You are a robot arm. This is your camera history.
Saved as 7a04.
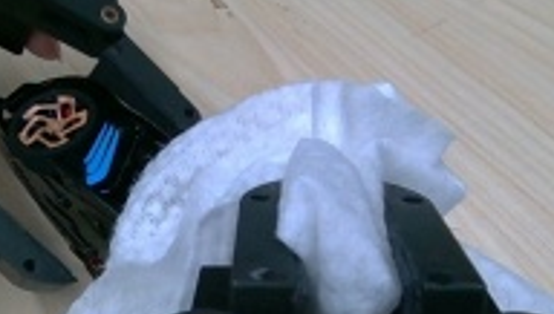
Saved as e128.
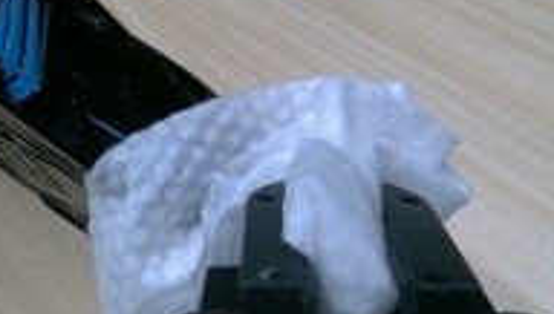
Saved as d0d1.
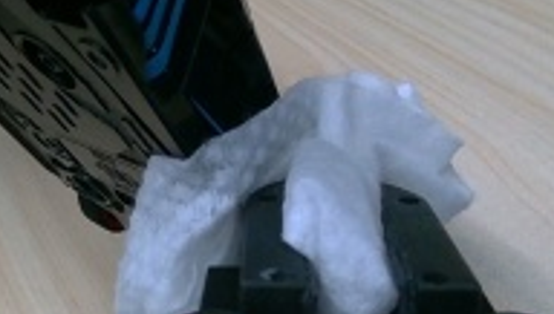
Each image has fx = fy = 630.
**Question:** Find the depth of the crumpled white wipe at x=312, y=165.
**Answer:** The crumpled white wipe at x=312, y=165 sits about 0.090 metres away.

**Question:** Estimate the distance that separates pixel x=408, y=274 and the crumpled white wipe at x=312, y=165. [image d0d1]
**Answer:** They're about 0.022 metres apart.

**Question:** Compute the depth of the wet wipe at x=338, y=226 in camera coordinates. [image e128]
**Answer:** Close to 0.083 metres.

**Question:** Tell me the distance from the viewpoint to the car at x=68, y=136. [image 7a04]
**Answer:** Approximately 0.143 metres.

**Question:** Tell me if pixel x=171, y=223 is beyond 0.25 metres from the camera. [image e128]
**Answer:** No

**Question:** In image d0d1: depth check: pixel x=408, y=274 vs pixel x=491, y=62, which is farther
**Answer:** I'd go with pixel x=491, y=62.

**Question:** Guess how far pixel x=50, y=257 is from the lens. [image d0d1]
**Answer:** It's about 0.188 metres away.

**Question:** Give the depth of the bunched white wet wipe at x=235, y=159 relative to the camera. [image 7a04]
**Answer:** Around 0.101 metres.

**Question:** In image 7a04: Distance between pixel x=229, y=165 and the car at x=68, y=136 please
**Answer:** About 0.059 metres, straight-line.

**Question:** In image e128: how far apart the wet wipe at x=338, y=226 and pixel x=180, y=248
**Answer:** ~0.028 metres

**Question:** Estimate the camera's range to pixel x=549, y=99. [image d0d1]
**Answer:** It's about 0.184 metres away.

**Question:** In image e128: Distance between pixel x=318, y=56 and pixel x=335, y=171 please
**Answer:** It comes to 0.156 metres.

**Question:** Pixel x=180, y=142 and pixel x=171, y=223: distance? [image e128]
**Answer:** Around 0.014 metres, point to point.

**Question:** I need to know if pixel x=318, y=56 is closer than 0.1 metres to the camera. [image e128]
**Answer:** No

